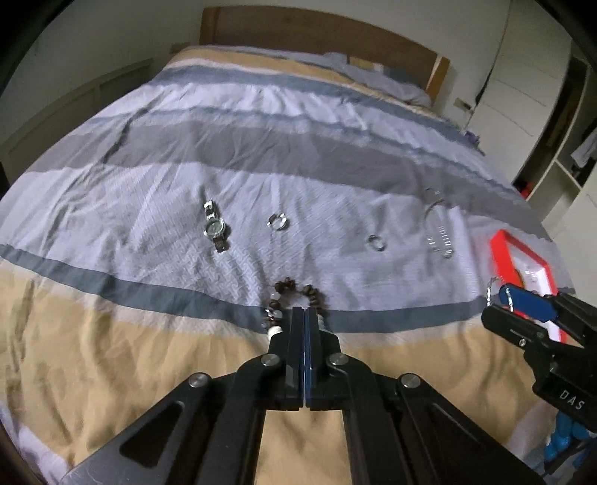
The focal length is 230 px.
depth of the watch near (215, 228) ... 221 millimeters.
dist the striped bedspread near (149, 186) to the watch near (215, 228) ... 124 millimeters.
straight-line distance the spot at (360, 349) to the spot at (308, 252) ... 104 millimeters.
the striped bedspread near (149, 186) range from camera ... 236 millimeters.
